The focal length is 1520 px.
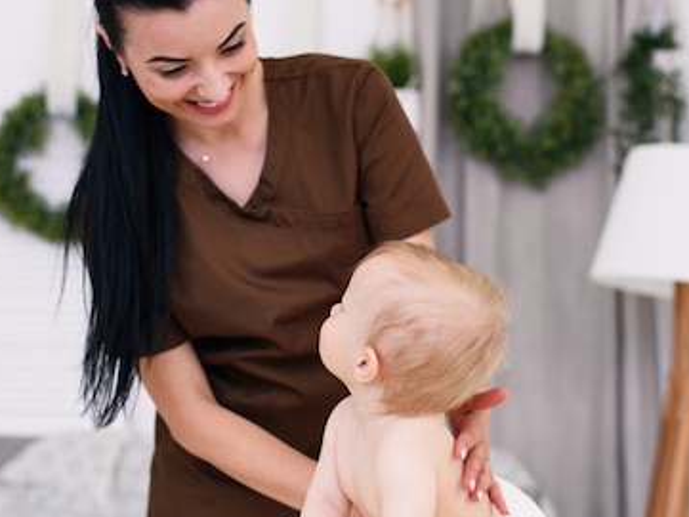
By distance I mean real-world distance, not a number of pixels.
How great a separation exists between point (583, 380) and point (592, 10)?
37.6 inches

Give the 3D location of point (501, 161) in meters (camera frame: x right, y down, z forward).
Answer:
(0.40, -0.25, 3.87)

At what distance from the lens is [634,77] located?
3.83 meters

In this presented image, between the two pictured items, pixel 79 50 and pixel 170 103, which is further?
pixel 79 50

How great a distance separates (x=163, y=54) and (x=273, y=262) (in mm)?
271

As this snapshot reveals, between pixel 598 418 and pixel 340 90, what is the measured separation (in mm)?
2329

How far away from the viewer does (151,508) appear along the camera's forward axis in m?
1.84

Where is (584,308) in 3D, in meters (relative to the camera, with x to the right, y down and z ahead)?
(0.62, 0.13, 3.91)

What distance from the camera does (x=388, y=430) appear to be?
4.65 feet

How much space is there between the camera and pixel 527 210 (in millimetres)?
3918

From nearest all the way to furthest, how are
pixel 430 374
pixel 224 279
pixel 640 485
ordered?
pixel 430 374 < pixel 224 279 < pixel 640 485

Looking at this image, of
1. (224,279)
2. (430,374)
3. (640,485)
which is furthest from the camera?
(640,485)

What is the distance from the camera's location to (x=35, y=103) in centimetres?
405

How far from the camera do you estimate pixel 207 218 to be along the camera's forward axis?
1720 millimetres

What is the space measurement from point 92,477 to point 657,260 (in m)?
1.50

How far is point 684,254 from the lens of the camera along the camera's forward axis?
3.30m

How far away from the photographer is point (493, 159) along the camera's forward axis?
387cm

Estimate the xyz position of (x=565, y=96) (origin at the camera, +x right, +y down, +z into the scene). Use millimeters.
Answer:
(564, -413, 3878)

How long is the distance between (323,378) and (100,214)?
0.31 m

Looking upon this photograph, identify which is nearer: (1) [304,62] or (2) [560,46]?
(1) [304,62]

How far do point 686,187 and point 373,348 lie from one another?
207cm

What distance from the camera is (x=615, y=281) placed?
3.54 metres
